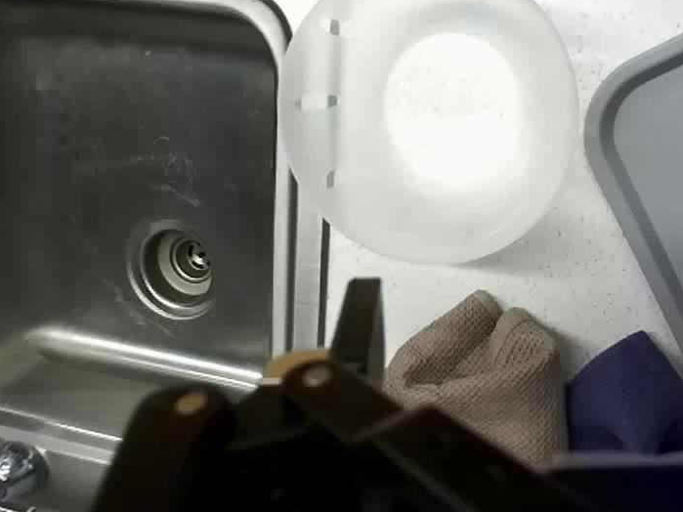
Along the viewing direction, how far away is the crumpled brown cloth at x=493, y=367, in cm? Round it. 54 cm
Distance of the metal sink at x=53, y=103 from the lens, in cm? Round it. 81 cm
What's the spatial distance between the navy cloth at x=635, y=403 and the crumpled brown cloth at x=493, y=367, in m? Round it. 0.11 m
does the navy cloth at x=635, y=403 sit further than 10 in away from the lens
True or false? true
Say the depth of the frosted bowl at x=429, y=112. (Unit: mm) 538 mm
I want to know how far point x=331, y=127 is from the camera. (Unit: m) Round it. 0.54 m
